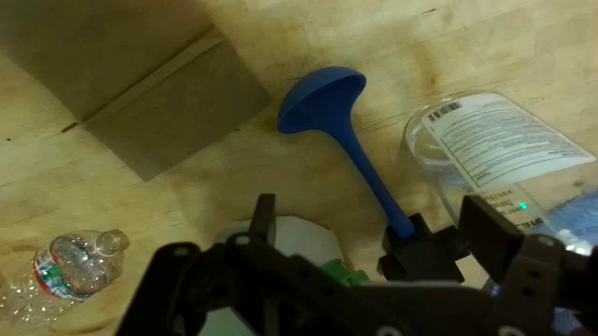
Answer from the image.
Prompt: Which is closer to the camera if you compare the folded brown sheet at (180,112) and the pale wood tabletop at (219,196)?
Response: The folded brown sheet

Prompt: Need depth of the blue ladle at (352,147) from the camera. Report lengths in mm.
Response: Around 336 millimeters

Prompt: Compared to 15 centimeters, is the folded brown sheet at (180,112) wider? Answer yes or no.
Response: No

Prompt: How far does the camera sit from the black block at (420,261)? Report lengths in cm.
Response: Around 37.4 centimeters

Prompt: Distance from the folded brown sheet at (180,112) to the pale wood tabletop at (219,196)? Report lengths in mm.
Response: Around 104 millimeters

